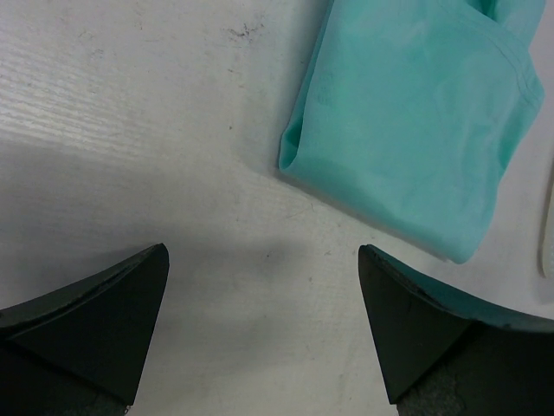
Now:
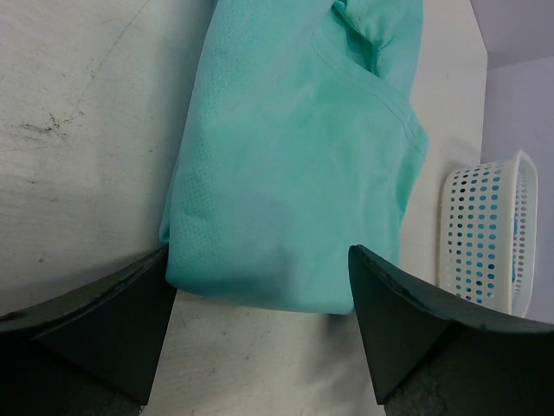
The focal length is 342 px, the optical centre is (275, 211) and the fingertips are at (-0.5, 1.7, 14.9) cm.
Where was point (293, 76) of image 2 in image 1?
[411, 10]
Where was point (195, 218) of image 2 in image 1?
[326, 107]
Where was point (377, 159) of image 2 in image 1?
[483, 107]
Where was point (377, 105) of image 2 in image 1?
[491, 50]
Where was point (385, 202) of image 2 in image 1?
[486, 154]
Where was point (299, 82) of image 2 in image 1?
[414, 18]
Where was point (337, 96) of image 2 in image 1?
[450, 37]
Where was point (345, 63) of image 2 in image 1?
[460, 6]
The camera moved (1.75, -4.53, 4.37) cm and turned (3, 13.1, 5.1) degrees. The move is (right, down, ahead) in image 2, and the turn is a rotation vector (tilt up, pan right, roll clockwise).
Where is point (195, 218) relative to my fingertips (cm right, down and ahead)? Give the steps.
Same point in image 1: (326, 107)
Lens distortion: small
With the camera's turn undone = (326, 107) rotated by (-3, -13.1, -5.1) degrees = (239, 126)
Shift in y = 126 − 218 = -92 px
Pixels from centre = 126 − 211 = -85 px
Depth = (focal length × move down − pixels from centre × move ahead) ÷ shift = (342 × (-4.53) − (-85) × 4.37) ÷ (-92) = (-1549.26 − (-371.45)) ÷ (-92) = -1177.81 ÷ (-92) = 12.8 cm
Right of the camera = (x − centre x) × depth ÷ focal length = (195 − 275) × 12.8 ÷ 342 = -3.0 cm
Down from the camera = (y − centre y) × depth ÷ focal length = (218 − 211) × 12.8 ÷ 342 = 0.3 cm
Offset = (right, down, depth) − fingertips = (-3.0, 0.3, 12.8) − (-0.5, 1.7, 14.9) = (-2.5, -1.4, -2.1) cm
If I closed now, would that point be between the fingertips? no
